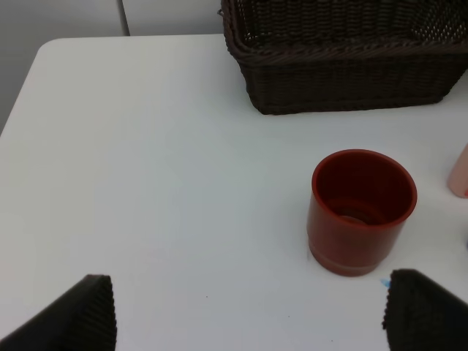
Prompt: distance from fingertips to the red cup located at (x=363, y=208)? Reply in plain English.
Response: The red cup located at (x=363, y=208) sits 33.9 cm from the gripper's fingertips.

